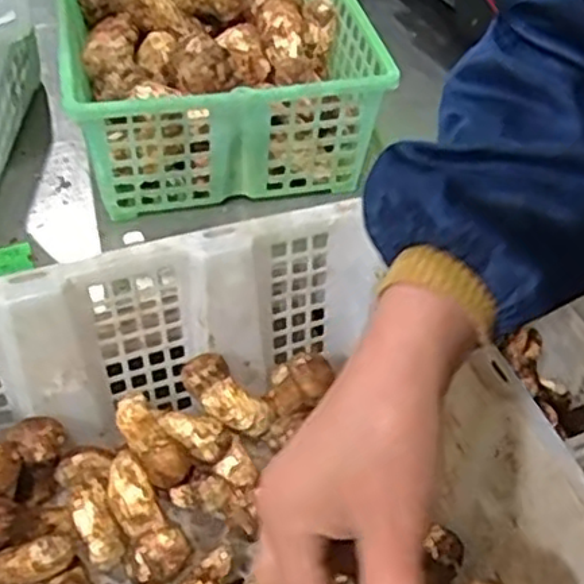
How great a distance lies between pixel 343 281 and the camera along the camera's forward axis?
0.567 metres

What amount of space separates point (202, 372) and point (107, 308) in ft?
0.248

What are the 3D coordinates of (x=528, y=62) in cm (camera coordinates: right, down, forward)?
(10.8, -10.5, 35.9)

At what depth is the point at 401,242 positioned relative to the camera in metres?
0.340

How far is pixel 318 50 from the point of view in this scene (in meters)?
0.596

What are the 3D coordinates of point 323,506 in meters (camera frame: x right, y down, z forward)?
(0.012, 0.081, 0.309)

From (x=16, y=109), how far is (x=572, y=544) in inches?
18.36

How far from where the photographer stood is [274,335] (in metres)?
0.583

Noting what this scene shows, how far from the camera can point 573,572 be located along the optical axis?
0.406m

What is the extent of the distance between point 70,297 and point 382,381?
0.246 metres

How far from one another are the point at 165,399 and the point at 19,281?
0.153 metres

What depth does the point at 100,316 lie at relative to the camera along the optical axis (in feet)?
1.680

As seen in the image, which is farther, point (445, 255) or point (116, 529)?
point (116, 529)

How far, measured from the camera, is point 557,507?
1.331 feet

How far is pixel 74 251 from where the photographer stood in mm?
589

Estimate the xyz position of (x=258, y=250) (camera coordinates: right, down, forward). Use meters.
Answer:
(-0.022, -0.027, 0.513)

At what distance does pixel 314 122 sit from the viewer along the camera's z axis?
0.524 m

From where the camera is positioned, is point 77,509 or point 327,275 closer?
point 77,509

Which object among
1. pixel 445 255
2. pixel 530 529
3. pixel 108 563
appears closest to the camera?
pixel 445 255

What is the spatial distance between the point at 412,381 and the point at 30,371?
285 mm

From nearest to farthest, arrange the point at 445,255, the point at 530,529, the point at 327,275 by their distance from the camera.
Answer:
the point at 445,255 → the point at 530,529 → the point at 327,275

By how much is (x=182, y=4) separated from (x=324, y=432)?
0.410 meters

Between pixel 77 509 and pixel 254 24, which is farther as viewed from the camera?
pixel 254 24
